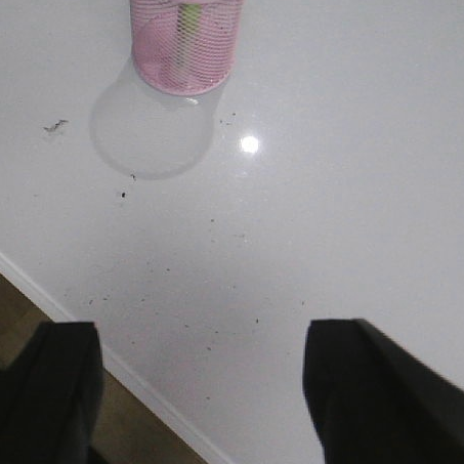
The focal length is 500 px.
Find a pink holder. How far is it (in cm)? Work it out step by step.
Location: (184, 30)
Edge pixels: (133, 41), (235, 41)
Size in pixels = 235 - 133 = 102 px
Physical size: about 7.3 cm
Depth = focal length * physical size / size in pixels = 500 * 7.3 / 102 = 35.8 cm
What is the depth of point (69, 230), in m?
0.344
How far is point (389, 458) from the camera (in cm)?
7.5
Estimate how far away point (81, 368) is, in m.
0.093
